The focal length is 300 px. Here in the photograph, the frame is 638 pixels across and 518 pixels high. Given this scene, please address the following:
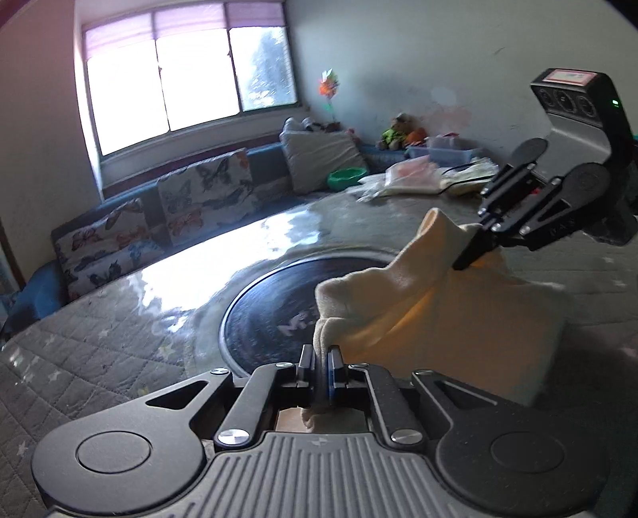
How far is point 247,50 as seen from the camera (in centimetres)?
223.5

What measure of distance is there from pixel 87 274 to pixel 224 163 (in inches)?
41.41

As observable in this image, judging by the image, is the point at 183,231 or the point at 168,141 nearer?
the point at 183,231

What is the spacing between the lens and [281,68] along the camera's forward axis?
8.233ft

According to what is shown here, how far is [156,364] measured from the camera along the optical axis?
26.8 centimetres

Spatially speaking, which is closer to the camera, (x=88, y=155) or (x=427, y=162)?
(x=427, y=162)

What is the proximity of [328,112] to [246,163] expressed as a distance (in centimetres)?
123.5

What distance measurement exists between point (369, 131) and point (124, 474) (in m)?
2.612

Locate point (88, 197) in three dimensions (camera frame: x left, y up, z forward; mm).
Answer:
(1473, 527, 1394)

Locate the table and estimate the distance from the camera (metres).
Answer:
(99,326), 0.342 metres

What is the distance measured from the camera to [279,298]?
35.2cm

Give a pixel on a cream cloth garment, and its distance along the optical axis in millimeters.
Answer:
(446, 311), 192 millimeters

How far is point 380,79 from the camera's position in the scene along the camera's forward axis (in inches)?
74.50

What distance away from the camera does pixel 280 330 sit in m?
0.301

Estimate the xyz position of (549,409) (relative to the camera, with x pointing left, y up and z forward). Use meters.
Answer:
(-0.171, -0.097, 0.157)

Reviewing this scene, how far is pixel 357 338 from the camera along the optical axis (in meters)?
0.163

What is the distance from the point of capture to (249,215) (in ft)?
5.799

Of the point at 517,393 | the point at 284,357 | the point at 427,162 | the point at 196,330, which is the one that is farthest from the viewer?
the point at 427,162

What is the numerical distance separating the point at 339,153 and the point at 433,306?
2.077 meters
